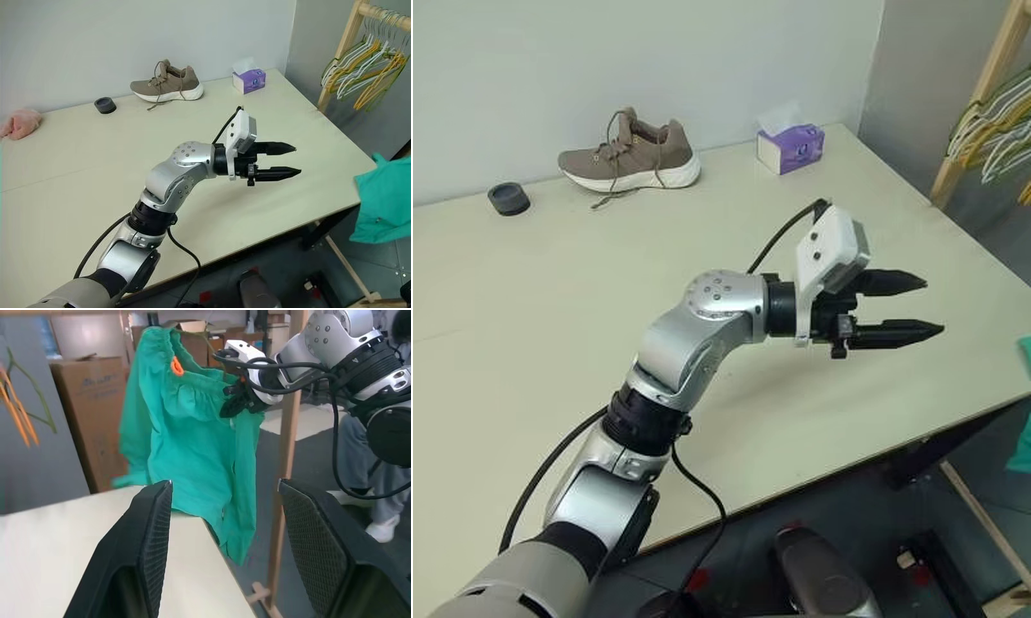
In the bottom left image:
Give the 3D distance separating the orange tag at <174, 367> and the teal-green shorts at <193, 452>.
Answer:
16.0 cm
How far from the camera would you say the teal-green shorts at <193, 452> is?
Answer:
50.0 cm
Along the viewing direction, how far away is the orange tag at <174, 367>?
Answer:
43.6 cm
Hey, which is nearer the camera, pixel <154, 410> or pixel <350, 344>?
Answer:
pixel <350, 344>
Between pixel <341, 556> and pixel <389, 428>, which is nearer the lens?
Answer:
pixel <341, 556>
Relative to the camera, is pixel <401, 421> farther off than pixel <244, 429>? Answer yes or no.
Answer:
no
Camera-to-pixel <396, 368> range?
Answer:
26.1 cm
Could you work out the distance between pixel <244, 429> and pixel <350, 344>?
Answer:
19.7 cm
